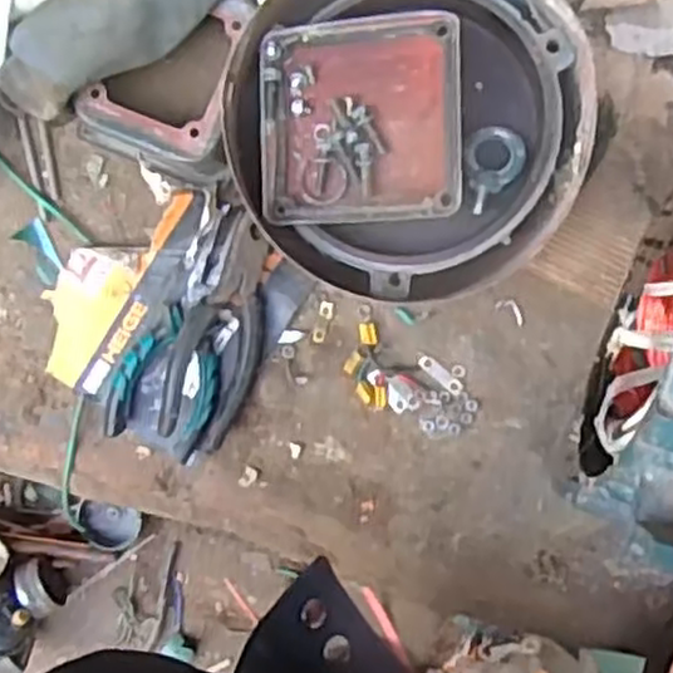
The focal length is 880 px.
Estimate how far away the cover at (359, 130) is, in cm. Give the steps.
Edge pixels: (359, 17), (359, 222)
Physical size ~ 11.2 cm
Apparent size = 222 - 17 = 205 px
Depth = focal length * physical size / apparent size = 880 * 11.2 / 205 = 48.1 cm
